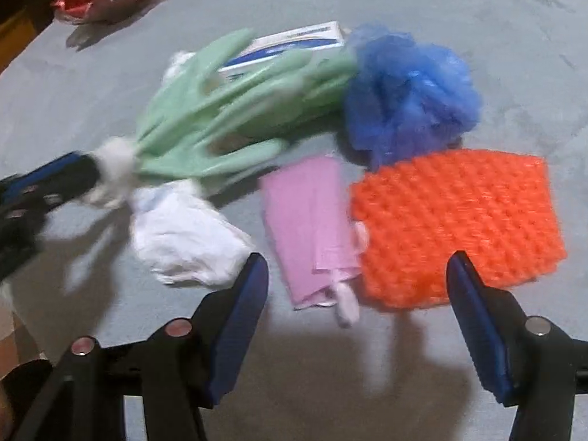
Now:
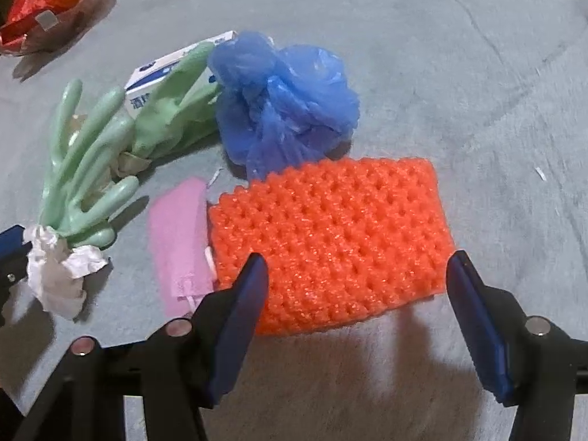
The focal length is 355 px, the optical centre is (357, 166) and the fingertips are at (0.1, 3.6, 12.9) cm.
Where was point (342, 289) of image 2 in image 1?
[485, 262]
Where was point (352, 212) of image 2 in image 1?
[491, 197]
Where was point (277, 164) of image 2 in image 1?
[407, 151]
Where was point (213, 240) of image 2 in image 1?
[357, 215]
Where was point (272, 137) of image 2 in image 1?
[410, 126]
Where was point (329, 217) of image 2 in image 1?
[474, 199]
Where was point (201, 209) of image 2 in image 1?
[340, 185]
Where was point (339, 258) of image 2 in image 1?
[485, 235]
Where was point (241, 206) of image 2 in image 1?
[391, 184]
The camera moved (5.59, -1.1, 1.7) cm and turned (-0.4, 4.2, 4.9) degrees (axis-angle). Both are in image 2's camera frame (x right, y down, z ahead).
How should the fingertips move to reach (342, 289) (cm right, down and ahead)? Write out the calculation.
In image 1: (485, 262)
Lens distortion: too large to triangulate
Estimated depth ≈ 13.9 cm
Right of the camera ≈ -0.6 cm
Down from the camera ≈ 5.1 cm
Offset = (right, down, depth) − fingertips = (-0.6, 5.1, 13.9) − (0.1, 3.6, 12.9) = (-0.7, 1.5, 1.0) cm
Would closing now pinch that exact spot? maybe
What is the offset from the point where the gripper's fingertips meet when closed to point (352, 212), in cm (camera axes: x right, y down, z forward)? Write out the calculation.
In image 1: (491, 197)
Lens distortion: small
Without the rotation = (491, 197) rotated by (0.4, -4.2, -4.9) degrees = (464, 184)
Parallax in x = 464 − 352 = 112 px
Pixels from centre = 464 − 357 = 107 px
Depth = (focal length × move right − pixels from centre × move ahead) ÷ parallax = (355 × 5.59 − 107 × 1.7) ÷ 112 = (1984.45 − 181.9) ÷ 112 = 1802.55 ÷ 112 = 16.1 cm
Right of the camera = (x − centre x) × depth ÷ focal length = (352 − 357) × 16.1 ÷ 355 = -0.2 cm
Down from the camera = (y − centre y) × depth ÷ focal length = (212 − 166) × 16.1 ÷ 355 = 2.1 cm
Offset = (right, down, depth) − fingertips = (-0.2, 2.1, 16.1) − (0.1, 3.6, 12.9) = (-0.3, -1.5, 3.2) cm
Would closing now pinch that exact spot? no
